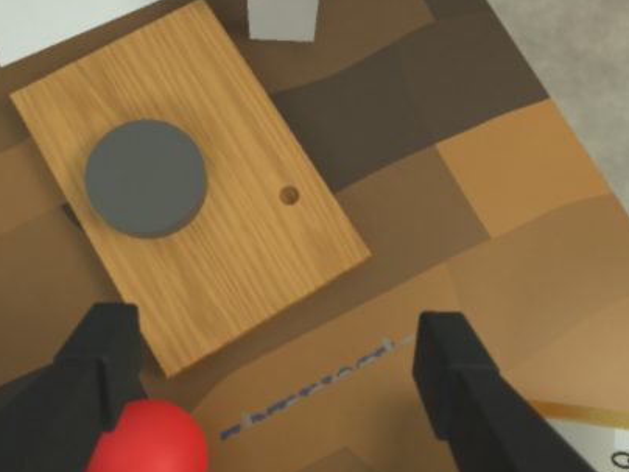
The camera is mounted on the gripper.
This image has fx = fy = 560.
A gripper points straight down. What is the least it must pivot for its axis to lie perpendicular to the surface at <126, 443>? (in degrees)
around 25°
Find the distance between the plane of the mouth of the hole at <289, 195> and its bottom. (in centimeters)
around 0.4cm
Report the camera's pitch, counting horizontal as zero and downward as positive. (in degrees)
around 75°
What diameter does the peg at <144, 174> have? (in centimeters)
around 4.6cm
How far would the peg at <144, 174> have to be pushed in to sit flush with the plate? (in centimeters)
around 1.1cm
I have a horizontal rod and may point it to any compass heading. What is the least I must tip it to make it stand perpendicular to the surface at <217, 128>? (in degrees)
around 90°
